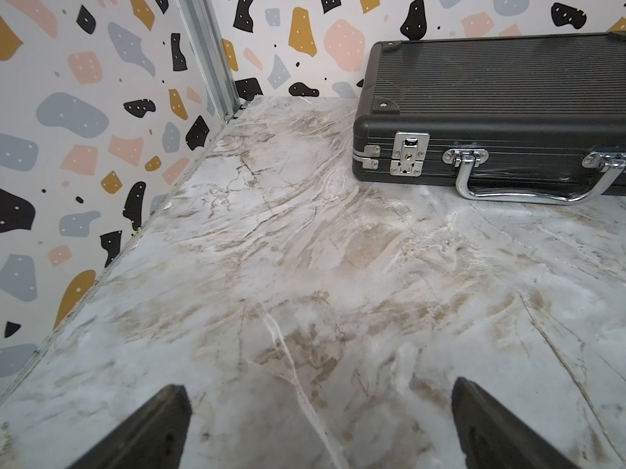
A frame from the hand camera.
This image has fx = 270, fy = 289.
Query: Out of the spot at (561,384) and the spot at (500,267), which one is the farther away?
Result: spot at (500,267)
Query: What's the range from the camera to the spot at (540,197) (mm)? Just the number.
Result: 230
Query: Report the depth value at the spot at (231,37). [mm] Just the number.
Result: 415
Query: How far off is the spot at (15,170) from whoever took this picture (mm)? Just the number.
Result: 230
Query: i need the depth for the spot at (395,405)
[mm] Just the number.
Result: 155
